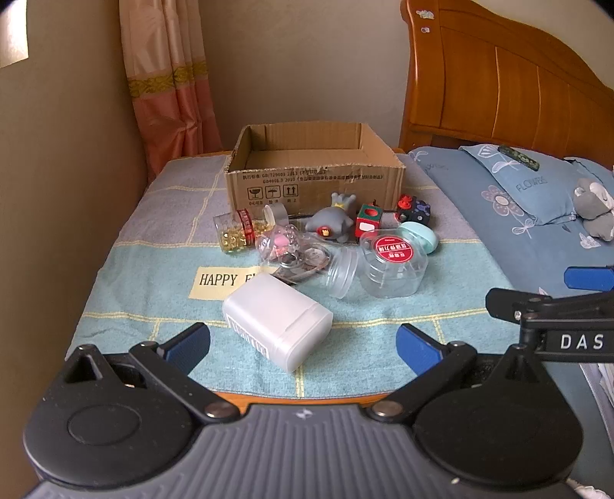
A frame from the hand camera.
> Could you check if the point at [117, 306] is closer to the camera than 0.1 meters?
No.
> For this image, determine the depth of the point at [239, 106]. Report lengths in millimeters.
Maybe 976 millimeters.
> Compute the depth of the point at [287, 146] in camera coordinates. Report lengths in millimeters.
Close to 582 millimeters.
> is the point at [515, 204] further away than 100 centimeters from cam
No.
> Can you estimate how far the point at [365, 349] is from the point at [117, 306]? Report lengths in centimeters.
Around 28.7 centimeters, point to point.
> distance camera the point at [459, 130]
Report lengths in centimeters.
86.6 centimeters, roughly.
